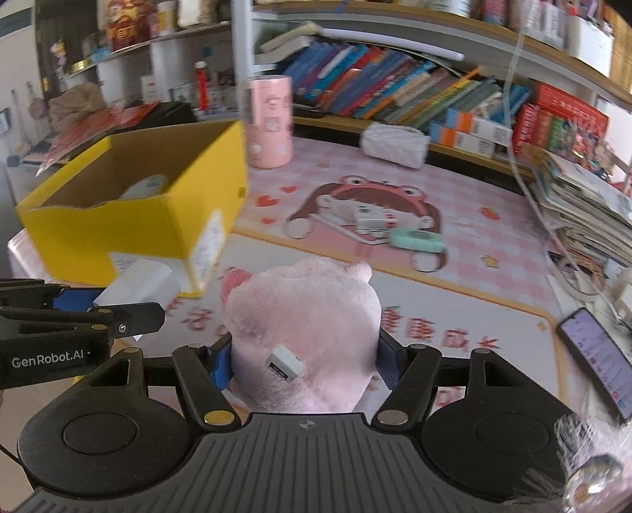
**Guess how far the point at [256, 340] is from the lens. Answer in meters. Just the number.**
0.096

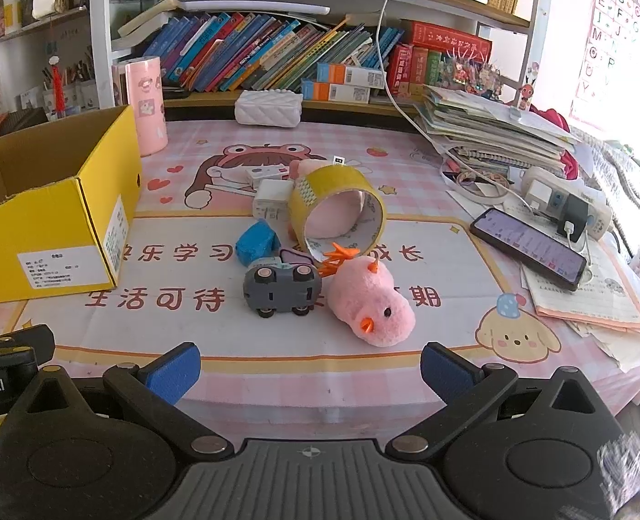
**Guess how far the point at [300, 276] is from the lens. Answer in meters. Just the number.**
0.254

